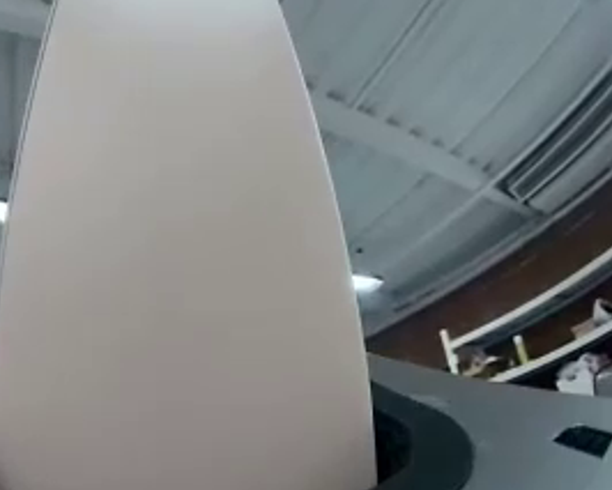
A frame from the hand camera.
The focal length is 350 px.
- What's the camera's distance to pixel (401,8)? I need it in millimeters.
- Around 1654 mm.
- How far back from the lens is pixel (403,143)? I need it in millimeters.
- Around 2318 mm.
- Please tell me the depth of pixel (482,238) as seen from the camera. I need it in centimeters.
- Around 385.6 cm.
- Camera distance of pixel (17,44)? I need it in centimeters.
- Around 117.0 cm.
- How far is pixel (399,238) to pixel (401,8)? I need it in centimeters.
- Around 226.7 cm.
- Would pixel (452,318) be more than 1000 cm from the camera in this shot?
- No.
